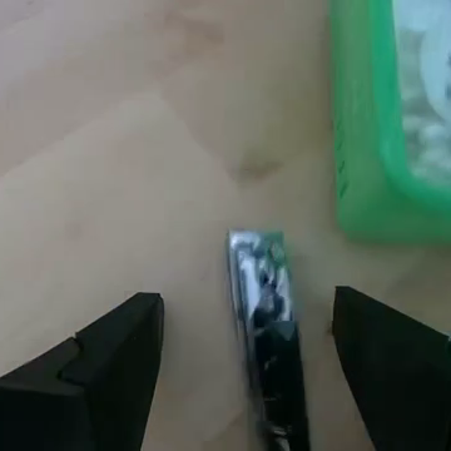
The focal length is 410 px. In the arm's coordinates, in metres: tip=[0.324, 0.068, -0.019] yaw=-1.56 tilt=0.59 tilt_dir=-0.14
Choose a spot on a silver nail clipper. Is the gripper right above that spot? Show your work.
Silver nail clipper: pixel (258, 258)
Spot straight below the gripper: (245, 300)
Error right in the image ≈ 0.002 m
Error up in the image ≈ 0.010 m
Image right, in the arm's axes = (cos(yaw), sin(yaw)) = (cos(-1.56), sin(-1.56)) = (0.011, -1.000)
Image up, in the arm's axes = (-sin(yaw), cos(yaw)) = (1.000, 0.011)
Move = error right × image right + error up × image up = 0.002 × (0.011, -1.000) + 0.010 × (1.000, 0.011) = (0.010, -0.002) m
Goal = tip + move = (0.324, 0.068) + (0.010, -0.002) = (0.334, 0.066) m
Length of the move = √(0.010² + (-0.002)²) = 0.010 m
Lined up (within 0.02 m)? 0.010 < 0.02, so yes
